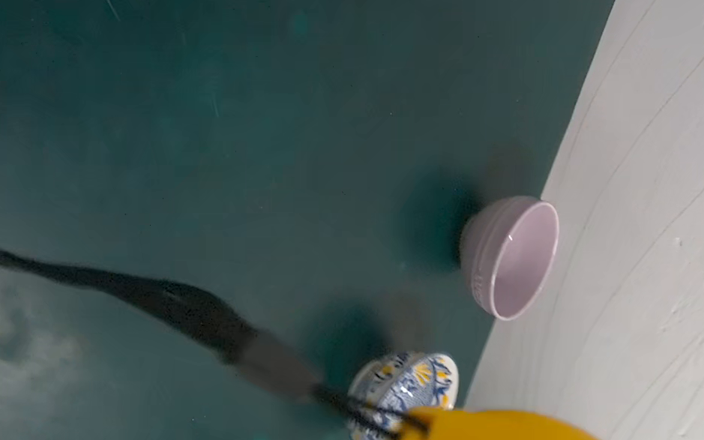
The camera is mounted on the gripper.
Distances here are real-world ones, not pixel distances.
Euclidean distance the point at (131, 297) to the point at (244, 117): 4.2 in
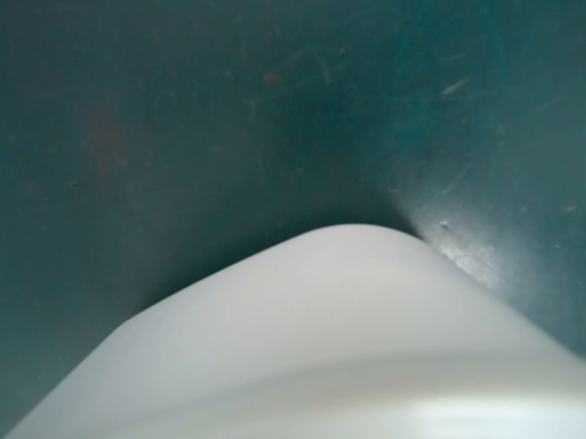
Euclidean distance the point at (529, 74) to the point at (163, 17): 3.9 in
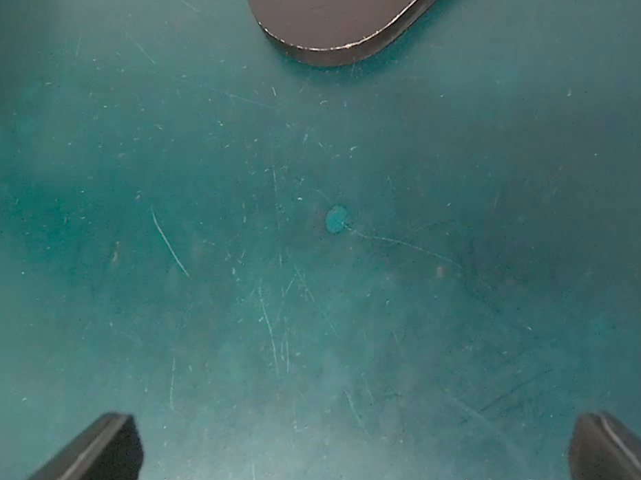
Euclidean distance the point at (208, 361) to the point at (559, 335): 7.6 in
